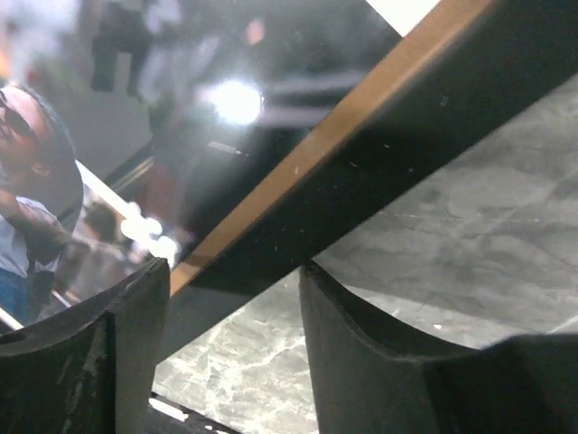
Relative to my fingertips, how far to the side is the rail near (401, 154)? 4.4 centimeters to the right.
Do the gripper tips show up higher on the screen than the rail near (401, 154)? No.
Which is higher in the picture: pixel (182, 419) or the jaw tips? The jaw tips.
